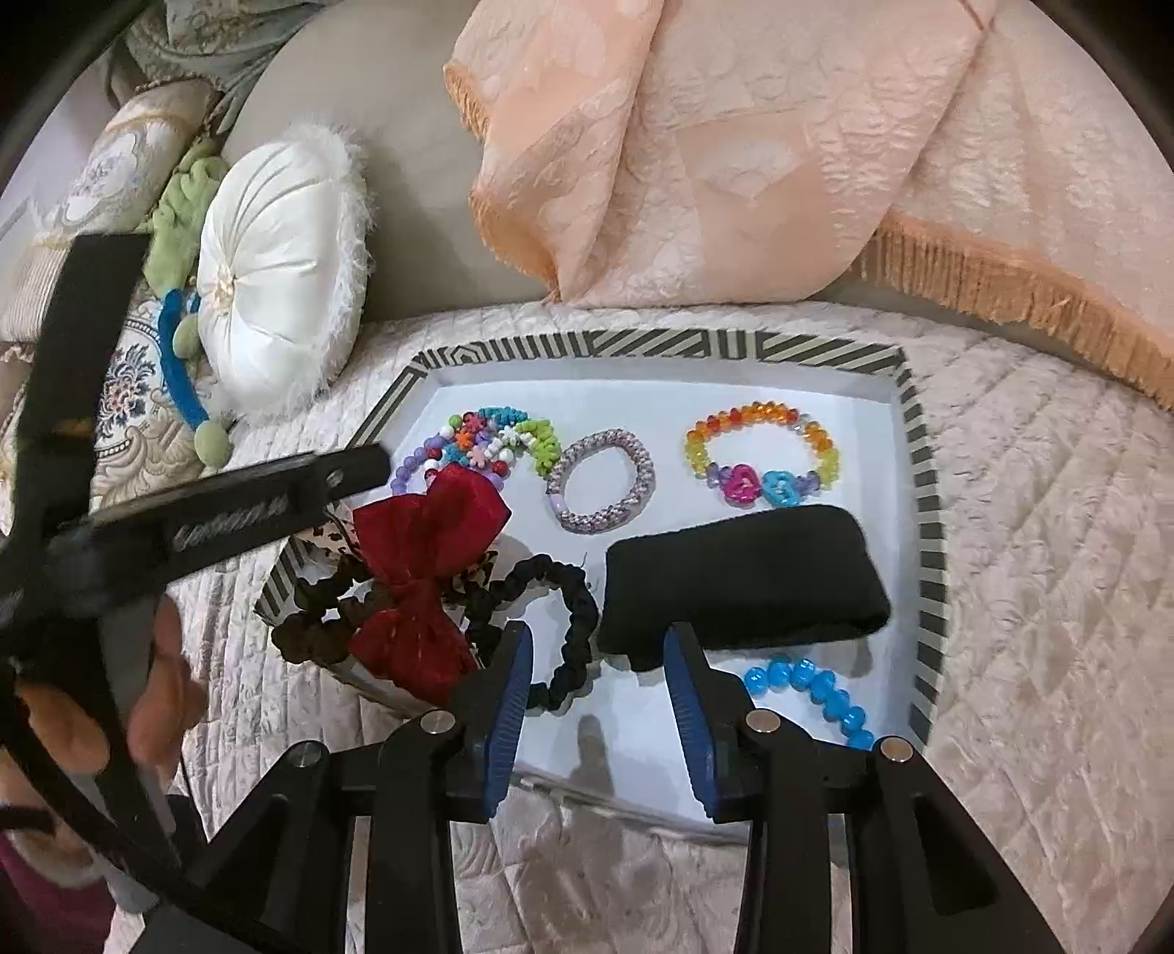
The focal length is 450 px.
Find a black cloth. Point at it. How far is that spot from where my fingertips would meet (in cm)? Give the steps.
Where the fingertips would meet: at (594, 645), depth: about 12.9 cm
Black cloth: at (768, 577), depth: about 14.6 cm
Forward = object depth - fingertip depth = 14.6 - 12.9 = 1.7 cm
Right of the fingertips: about 6.0 cm
Down from the fingertips: about -1.7 cm
Distance = sqrt(forward^2 + right^2 + down^2) = sqrt(1.7^2 + 6.0^2 + (-1.7)^2) = 6.5 cm
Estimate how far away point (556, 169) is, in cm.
25.7
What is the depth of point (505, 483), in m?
0.254
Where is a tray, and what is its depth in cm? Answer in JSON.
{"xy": [609, 750], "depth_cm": 15.9}
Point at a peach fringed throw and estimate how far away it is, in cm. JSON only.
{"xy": [674, 150], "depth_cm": 23.2}
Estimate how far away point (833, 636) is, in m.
0.135
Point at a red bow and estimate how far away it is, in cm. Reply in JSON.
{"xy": [417, 541], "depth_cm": 19.3}
